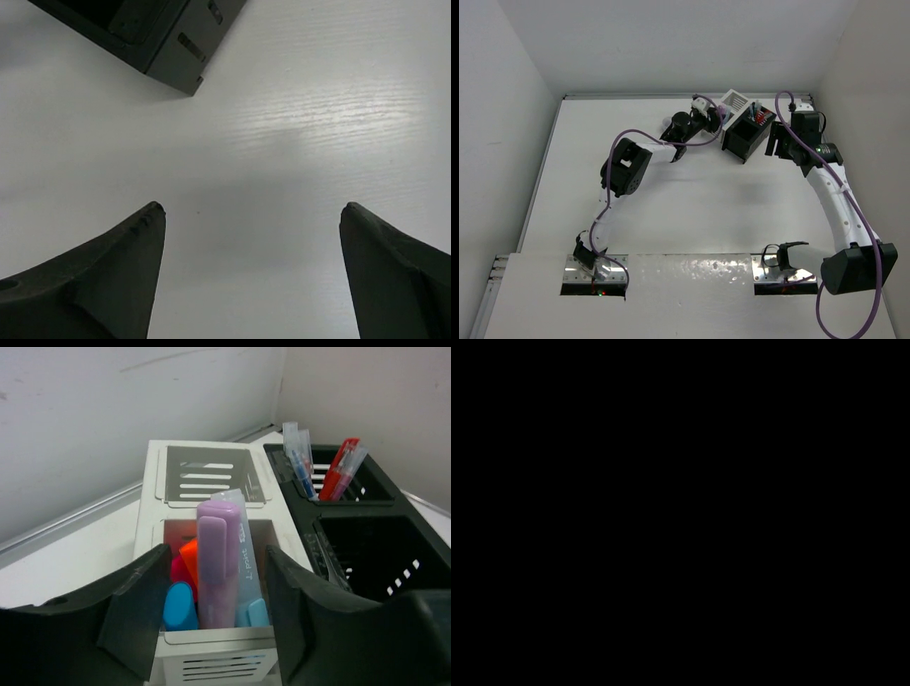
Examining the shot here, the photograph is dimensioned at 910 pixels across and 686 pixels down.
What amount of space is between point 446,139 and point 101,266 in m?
0.334

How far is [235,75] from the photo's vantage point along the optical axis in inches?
14.09

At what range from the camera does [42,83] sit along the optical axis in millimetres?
383

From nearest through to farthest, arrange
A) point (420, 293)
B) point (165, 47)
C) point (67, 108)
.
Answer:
point (420, 293) → point (165, 47) → point (67, 108)

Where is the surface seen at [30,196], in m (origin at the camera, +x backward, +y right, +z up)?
(-0.394, -0.185, -0.026)

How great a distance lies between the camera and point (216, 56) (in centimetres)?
35.9

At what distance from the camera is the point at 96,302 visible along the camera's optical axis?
0.089m

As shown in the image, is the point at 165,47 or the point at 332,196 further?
the point at 332,196

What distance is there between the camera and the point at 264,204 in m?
0.363

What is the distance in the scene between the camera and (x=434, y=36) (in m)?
0.331

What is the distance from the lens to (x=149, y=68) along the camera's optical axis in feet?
0.784

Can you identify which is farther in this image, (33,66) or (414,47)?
(33,66)

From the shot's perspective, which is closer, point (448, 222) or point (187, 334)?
point (448, 222)

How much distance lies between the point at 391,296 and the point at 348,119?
276mm

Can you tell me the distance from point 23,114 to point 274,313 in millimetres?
300

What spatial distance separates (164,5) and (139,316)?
0.179m

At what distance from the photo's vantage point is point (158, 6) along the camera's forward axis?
0.762 feet

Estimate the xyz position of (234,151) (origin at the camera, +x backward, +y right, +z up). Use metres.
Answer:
(-0.364, 0.008, 0.016)

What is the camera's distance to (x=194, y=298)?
38.0 cm

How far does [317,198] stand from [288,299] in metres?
0.096

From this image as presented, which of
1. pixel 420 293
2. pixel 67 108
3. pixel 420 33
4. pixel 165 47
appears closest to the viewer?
pixel 420 293

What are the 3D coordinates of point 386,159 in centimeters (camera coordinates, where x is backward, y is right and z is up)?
(-34.5, 14.4, 0.9)

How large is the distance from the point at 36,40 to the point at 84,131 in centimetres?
9.8
